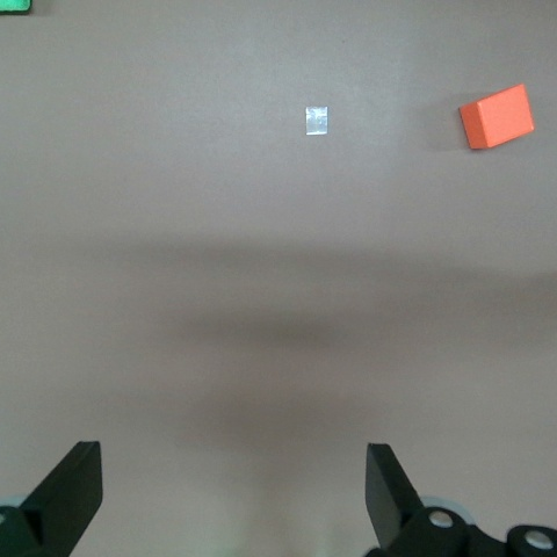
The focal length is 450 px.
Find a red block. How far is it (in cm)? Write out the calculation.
Position in the image: (496, 118)
Endpoints: (489, 95), (506, 140)
Size in the image = √((506 − 489)² + (140 − 95)²) = 48 px
Real size ≈ 5.0 cm
Distance = focal length × real size ÷ size in the image = 450 × 5.0 ÷ 48 = 46.9 cm
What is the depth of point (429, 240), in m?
0.541
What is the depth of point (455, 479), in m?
0.636
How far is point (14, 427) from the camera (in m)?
0.634
